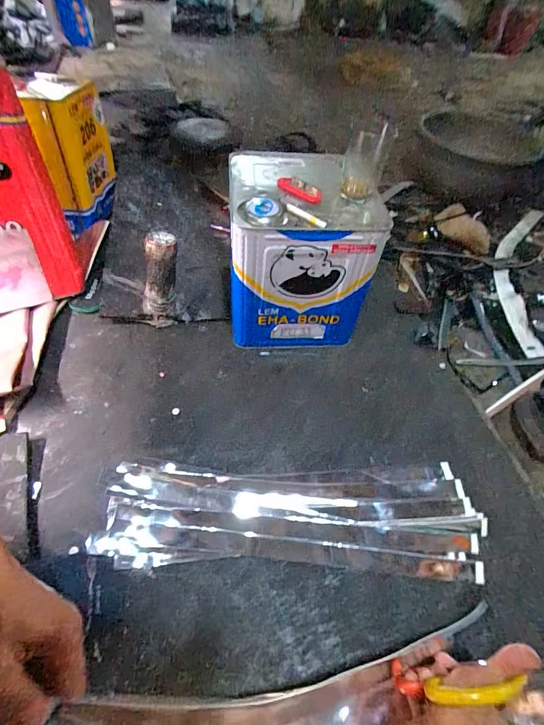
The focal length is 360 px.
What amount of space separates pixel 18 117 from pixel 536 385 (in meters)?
0.938

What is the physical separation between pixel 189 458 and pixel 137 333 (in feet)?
0.884

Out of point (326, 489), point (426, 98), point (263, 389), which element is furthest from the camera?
point (426, 98)

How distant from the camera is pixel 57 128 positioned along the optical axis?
72.2 centimetres

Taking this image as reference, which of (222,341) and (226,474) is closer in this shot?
(226,474)

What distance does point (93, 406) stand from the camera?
59.3 centimetres

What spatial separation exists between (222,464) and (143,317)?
32.6 cm

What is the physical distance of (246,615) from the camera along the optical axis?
458mm

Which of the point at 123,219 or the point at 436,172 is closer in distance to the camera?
the point at 123,219

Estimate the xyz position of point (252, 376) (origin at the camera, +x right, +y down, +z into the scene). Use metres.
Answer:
(-0.037, 0.026, 0.661)

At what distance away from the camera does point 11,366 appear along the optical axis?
0.563 metres

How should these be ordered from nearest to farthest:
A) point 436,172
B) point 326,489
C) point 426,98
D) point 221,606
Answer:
point 221,606 < point 326,489 < point 436,172 < point 426,98

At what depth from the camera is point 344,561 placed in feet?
1.598

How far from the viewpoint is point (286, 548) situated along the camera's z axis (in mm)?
492

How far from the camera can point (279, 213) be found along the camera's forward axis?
0.509 metres

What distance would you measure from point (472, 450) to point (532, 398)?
177 mm

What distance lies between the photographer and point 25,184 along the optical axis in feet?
1.806

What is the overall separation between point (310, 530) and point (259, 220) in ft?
1.454

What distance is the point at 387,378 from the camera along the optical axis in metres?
0.662

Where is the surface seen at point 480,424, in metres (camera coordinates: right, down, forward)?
(0.362, 0.108, 0.622)

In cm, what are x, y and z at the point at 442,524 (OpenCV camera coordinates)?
(24.0, 22.8, 50.5)

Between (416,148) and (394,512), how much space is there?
1085 mm

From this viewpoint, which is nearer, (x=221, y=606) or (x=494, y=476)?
(x=221, y=606)
